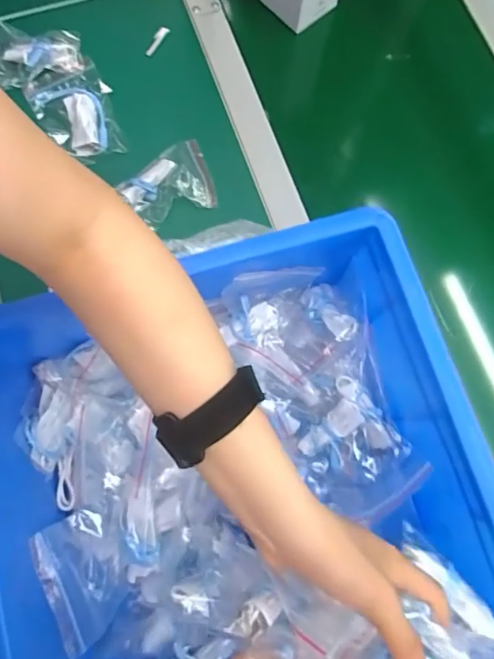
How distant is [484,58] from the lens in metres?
0.68

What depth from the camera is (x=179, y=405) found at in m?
0.29

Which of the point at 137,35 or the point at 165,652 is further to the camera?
the point at 137,35

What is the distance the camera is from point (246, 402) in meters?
0.30

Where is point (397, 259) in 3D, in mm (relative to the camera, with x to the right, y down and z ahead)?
(116, -56, 387)

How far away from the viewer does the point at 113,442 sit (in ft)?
1.56

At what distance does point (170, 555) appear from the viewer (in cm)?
45.6

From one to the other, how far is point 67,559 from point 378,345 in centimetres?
30.7

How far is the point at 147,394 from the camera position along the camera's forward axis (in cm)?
29.6

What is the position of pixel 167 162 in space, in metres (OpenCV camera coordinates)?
(-0.086, -0.185, 0.537)

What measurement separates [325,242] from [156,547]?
0.961 ft

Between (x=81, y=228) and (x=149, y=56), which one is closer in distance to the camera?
(x=81, y=228)

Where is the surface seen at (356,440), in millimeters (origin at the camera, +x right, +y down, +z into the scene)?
(104, 101, 495)

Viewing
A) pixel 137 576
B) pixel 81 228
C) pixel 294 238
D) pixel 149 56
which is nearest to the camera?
pixel 81 228

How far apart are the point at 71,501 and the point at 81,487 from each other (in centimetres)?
1.3

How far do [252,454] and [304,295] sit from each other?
23.3 centimetres

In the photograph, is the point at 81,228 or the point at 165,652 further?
the point at 165,652

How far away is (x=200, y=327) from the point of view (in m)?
0.29

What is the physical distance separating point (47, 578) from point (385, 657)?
239 millimetres

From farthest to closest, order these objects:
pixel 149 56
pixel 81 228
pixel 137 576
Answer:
pixel 149 56 > pixel 137 576 > pixel 81 228

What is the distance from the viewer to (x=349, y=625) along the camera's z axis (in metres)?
0.32

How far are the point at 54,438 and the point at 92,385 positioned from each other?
6.0cm

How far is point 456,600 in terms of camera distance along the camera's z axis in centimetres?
35.6
